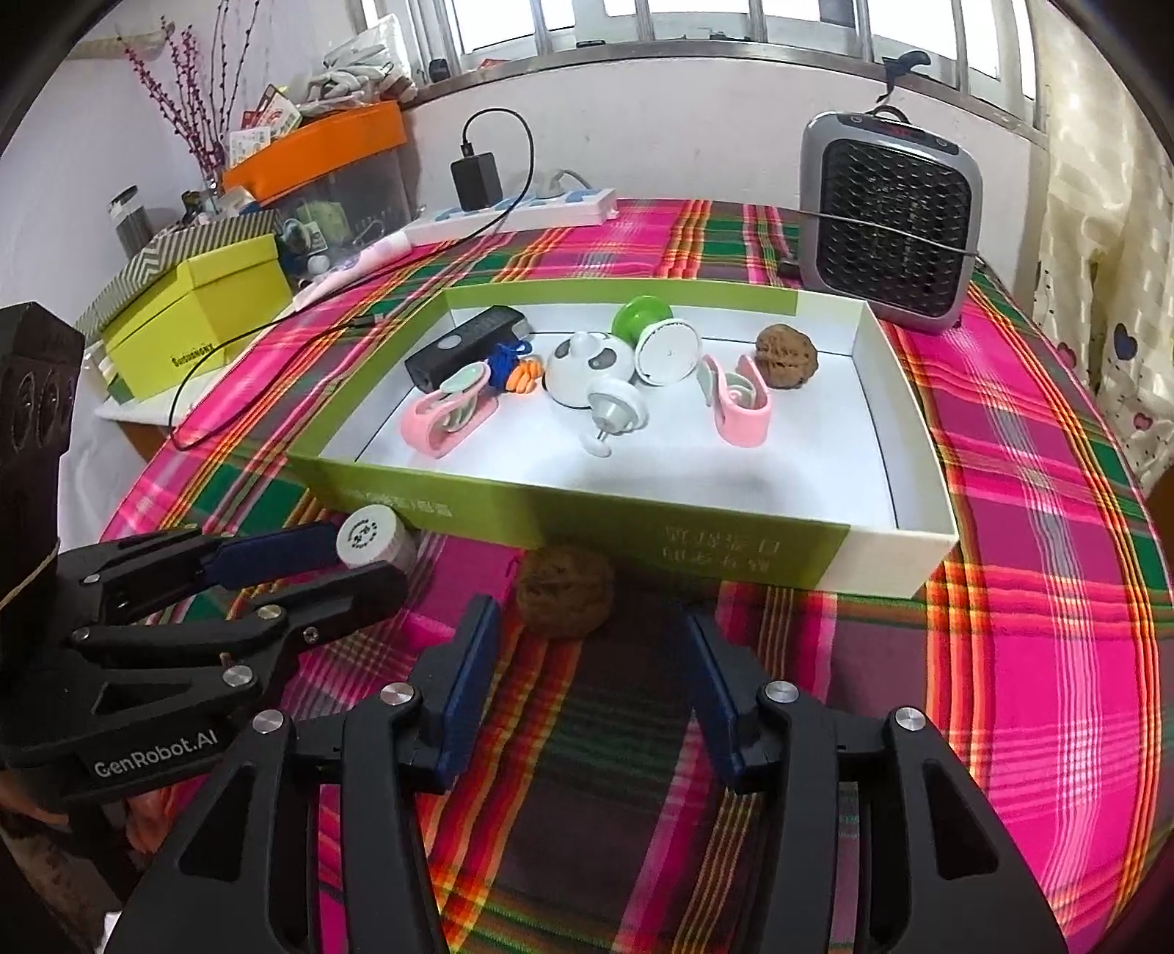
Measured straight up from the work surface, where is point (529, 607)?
Around 0.018 m

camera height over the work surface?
Around 0.130 m

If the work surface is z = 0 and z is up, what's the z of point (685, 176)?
Around 0.018 m

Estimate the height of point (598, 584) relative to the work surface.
Around 0.018 m

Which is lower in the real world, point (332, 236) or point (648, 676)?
Point (648, 676)

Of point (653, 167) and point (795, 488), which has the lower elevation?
Point (795, 488)

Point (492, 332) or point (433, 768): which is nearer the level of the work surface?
Point (492, 332)

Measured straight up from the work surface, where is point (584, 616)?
Around 0.015 m

